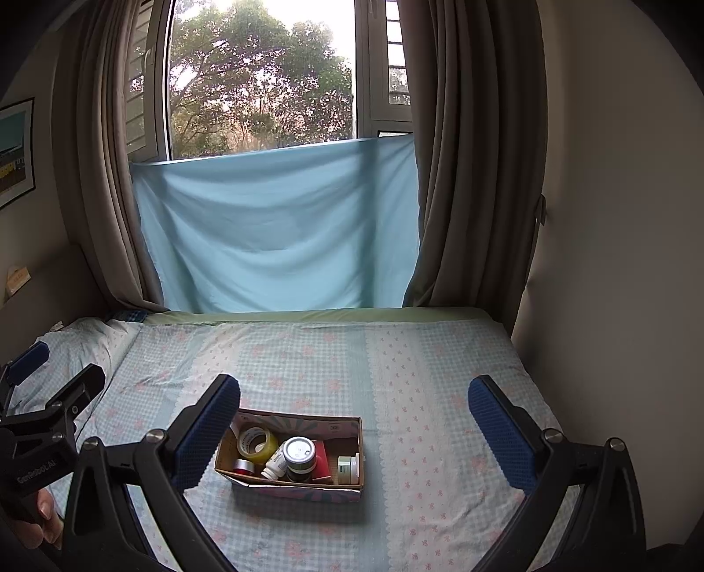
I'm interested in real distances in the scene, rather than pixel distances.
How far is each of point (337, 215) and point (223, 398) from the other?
1.02m

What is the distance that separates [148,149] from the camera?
81.3 cm

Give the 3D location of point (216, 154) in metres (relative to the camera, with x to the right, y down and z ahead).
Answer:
(-0.573, -0.619, 0.908)

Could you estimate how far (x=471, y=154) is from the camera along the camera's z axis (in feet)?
2.27

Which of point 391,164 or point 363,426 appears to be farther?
point 391,164

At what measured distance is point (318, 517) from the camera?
1.445ft

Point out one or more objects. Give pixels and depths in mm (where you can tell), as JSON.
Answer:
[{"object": "wall", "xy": [616, 263]}, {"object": "small cardboard box", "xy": [339, 427], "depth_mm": 576}, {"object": "silver lid", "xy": [300, 453], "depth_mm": 487}, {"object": "white bottle", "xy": [273, 465], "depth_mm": 504}, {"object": "yellowish tape roll", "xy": [258, 443], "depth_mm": 585}, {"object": "small green-and-white roll", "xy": [347, 468], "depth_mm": 487}]

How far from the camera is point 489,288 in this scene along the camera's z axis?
103.5cm

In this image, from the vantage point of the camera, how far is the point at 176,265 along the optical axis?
114.8 cm

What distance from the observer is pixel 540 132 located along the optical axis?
2.025 ft

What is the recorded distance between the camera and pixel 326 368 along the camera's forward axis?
0.80 meters

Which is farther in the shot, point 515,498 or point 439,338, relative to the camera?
point 439,338

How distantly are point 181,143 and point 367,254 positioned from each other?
1.00 meters

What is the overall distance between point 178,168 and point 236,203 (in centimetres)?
33.8

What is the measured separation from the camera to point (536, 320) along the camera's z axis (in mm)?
886

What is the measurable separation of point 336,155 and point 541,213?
2.586ft

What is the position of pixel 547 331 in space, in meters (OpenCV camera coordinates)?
(0.733, 0.114, 0.816)

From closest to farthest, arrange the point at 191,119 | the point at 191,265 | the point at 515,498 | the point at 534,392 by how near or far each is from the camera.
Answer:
the point at 515,498 < the point at 534,392 < the point at 191,119 < the point at 191,265
